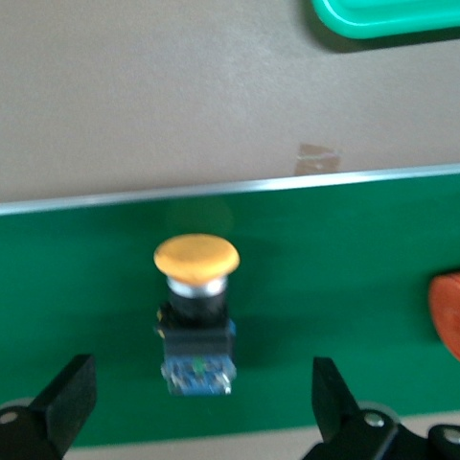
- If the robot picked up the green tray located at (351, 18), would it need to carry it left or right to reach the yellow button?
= left
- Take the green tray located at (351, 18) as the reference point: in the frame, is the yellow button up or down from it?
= down
